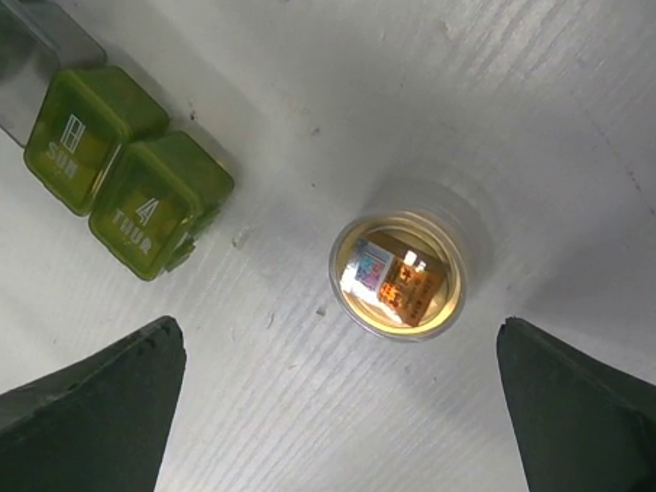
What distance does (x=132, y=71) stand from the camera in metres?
0.182

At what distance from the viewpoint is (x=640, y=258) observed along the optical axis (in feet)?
0.446

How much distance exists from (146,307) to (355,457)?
99mm

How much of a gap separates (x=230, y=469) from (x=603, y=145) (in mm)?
194

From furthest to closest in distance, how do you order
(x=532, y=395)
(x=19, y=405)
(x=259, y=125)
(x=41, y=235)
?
(x=41, y=235), (x=259, y=125), (x=532, y=395), (x=19, y=405)

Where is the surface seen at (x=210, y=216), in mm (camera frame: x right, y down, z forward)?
(-37, -9, 178)

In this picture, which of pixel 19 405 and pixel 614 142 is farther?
pixel 614 142

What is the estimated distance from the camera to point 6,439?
0.072 metres

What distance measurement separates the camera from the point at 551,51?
0.128m

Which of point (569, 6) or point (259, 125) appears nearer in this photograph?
point (569, 6)

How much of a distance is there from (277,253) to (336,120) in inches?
1.96

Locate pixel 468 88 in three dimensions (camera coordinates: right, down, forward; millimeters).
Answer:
(35, -39, 140)

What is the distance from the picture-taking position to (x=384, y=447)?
19.7cm

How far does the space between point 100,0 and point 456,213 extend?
5.01 inches

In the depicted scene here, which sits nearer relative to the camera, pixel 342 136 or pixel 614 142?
pixel 614 142

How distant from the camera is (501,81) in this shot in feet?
0.445

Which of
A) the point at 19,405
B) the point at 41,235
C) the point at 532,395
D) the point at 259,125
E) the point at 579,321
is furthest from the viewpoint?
the point at 41,235

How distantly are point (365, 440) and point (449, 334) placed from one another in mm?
58

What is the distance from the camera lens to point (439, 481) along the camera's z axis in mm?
192

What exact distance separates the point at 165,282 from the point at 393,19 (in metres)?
0.126

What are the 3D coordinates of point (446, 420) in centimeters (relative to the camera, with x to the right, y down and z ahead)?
(3.9, 5.7, 18.0)

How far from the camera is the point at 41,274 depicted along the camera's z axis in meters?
0.244

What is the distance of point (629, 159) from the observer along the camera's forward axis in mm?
129
